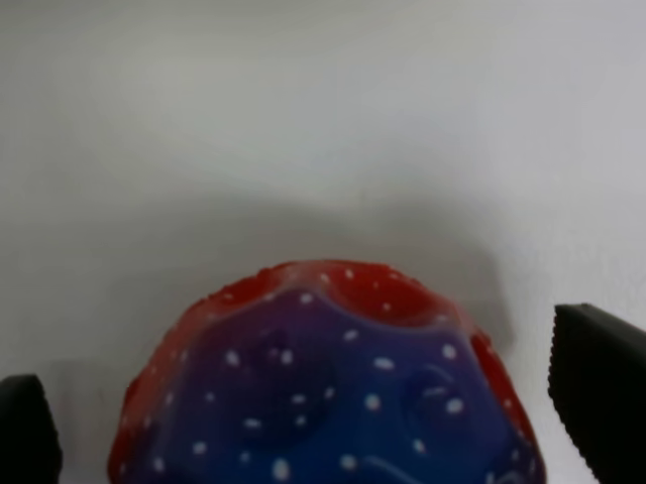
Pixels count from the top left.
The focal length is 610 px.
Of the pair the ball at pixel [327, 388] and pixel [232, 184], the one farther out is pixel [232, 184].
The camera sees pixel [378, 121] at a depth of 134 millimetres.
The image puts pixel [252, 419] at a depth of 76 millimetres.
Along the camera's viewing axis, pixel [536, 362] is 134 millimetres out.
